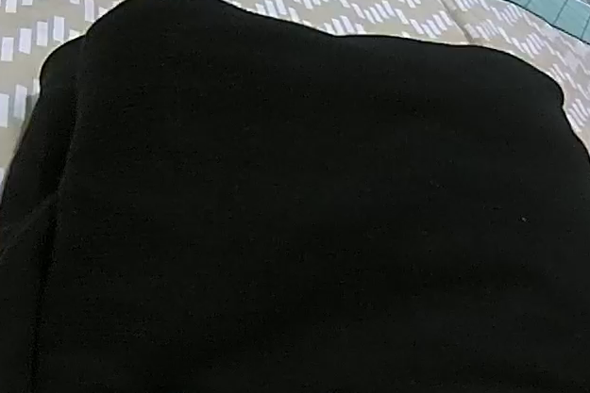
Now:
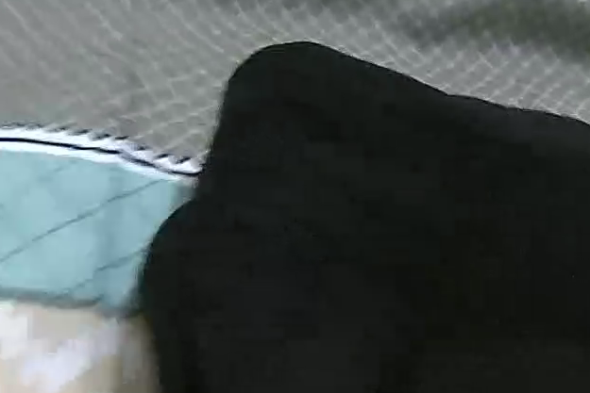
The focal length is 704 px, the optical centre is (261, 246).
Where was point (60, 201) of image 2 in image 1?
out of view
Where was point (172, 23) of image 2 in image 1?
out of view
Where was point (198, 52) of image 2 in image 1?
out of view
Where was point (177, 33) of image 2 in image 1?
out of view
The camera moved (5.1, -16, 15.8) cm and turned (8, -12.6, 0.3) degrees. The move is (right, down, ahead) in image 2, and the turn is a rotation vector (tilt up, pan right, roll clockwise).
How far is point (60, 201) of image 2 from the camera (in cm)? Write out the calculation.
Same point in image 1: out of view, so can't triangulate
Depth ≈ 25.4 cm
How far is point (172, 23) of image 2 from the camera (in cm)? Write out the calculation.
Same point in image 1: out of view, so can't triangulate
Depth ≈ 34.7 cm
